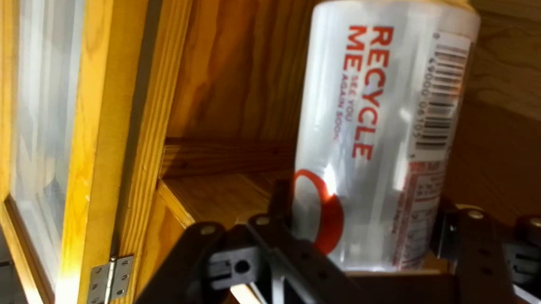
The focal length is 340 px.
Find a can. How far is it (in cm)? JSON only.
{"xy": [392, 46], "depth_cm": 10.7}
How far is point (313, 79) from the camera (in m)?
0.12
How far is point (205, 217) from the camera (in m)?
0.33
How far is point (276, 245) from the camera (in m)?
0.10
